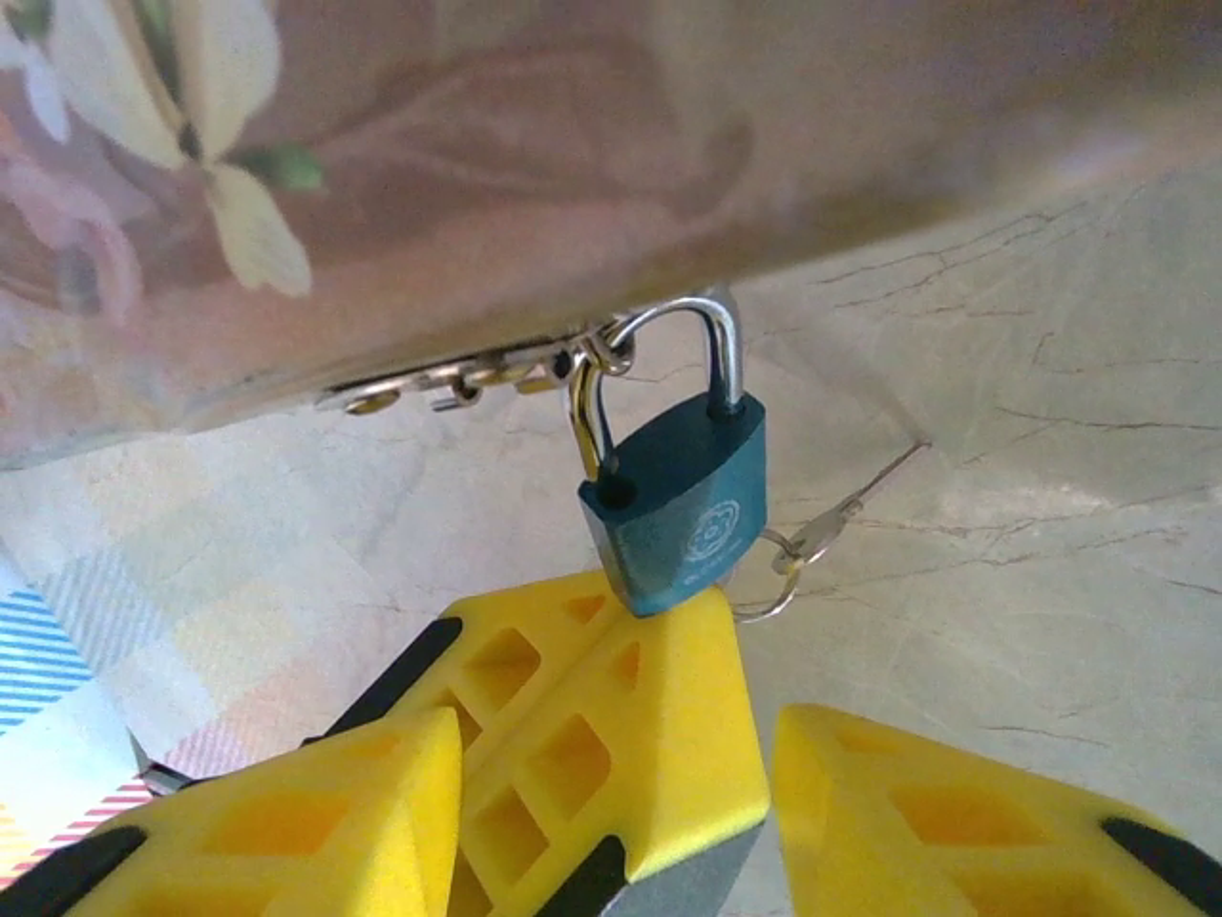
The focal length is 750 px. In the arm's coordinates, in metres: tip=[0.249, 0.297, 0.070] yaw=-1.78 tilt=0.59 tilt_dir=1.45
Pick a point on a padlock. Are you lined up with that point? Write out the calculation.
Padlock: pixel (676, 495)
Going straight down, the gripper lands at: (636, 717)
Error right in the image: about 0.000 m
Error up in the image: about 0.029 m
Image right, in the arm's axes = (cos(yaw), sin(yaw)) = (cos(-1.78), sin(-1.78)) = (-0.208, -0.978)
Image up, in the arm's axes = (-sin(yaw), cos(yaw)) = (0.978, -0.208)
Move = error right * image right + error up * image up = 0.000 * (-0.208, -0.978) + 0.029 * (0.978, -0.208) = (0.028, -0.006) m
New position = tip + move = (0.249, 0.297) + (0.028, -0.006) = (0.277, 0.291) m
Length of the move = sqrt(0.028^2 + (-0.006)^2) = 0.029 m
Lined up (within 0.02 m)? 0.029 >= 0.02, so no
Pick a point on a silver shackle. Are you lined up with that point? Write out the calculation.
Silver shackle: pixel (718, 339)
Going straight down, the gripper lands at: (636, 717)
Error right in the image: about 0.000 m
Error up in the image: about 0.045 m
Image right, in the arm's axes = (cos(yaw), sin(yaw)) = (cos(-1.78), sin(-1.78)) = (-0.208, -0.978)
Image up, in the arm's axes = (-sin(yaw), cos(yaw)) = (0.978, -0.208)
Move = error right * image right + error up * image up = 0.000 * (-0.208, -0.978) + 0.045 * (0.978, -0.208) = (0.044, -0.009) m
New position = tip + move = (0.249, 0.297) + (0.044, -0.009) = (0.293, 0.288) m
Length of the move = sqrt(0.044^2 + (-0.009)^2) = 0.045 m
Lined up (within 0.02 m)? 0.045 >= 0.02, so no
